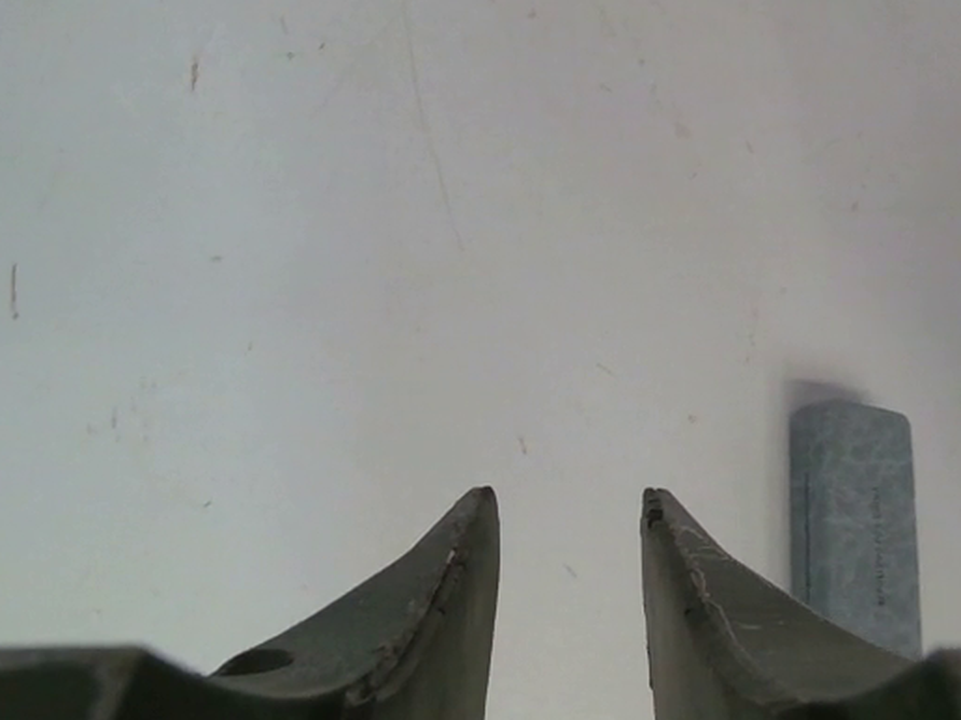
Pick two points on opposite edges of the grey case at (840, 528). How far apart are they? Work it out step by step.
Real size: about 7.4 cm
Edges: (791, 530), (916, 526)
Size in the image = sqrt((916 - 791)^2 + (530 - 526)^2) = 125 px
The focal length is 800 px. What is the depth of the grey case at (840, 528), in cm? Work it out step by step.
Distance = focal length * real size / size in the image = 800 * 7.4 / 125 = 47.4 cm
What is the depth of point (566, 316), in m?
0.451
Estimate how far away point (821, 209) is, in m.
0.545
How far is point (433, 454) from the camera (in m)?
0.404
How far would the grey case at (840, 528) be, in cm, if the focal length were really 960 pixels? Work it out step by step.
Distance = focal length * real size / size in the image = 960 * 7.4 / 125 = 56.8 cm
